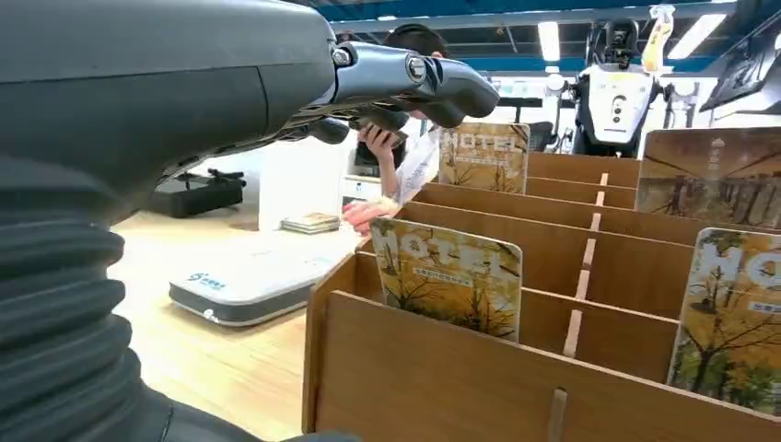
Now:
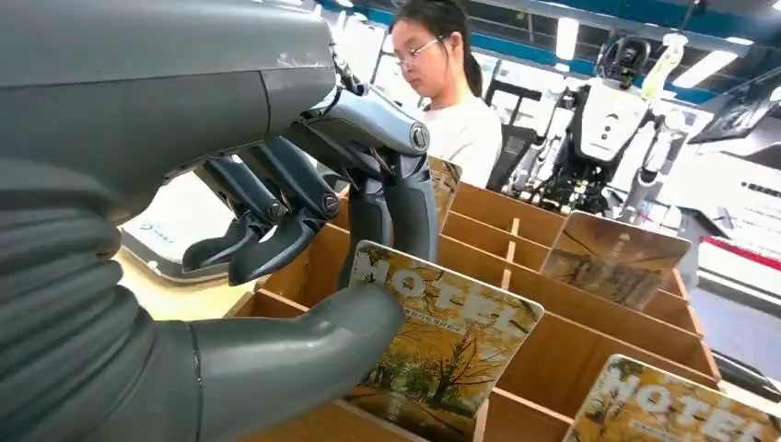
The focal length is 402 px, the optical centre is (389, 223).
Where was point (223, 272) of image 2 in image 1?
[282, 308]
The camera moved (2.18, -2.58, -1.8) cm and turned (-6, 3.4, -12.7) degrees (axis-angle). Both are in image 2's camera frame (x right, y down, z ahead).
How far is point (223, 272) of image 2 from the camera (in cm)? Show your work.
In image 1: (282, 308)
Lens distortion: small
Corrected for the turn = (282, 308) rotated by (6, -3.4, 12.7) degrees = (246, 238)
Parallax in y = 238 - 272 = -34 px
Pixels from centre = 238 - 223 = 15 px
Depth = (focal length * move down - pixels from centre * move ahead) / parallax = (402 * (-2.58) - 15 * (-1.8)) / (-34) = (-1037.16 - (-27)) / (-34) = -1010.16 / (-34) = 29.7 cm
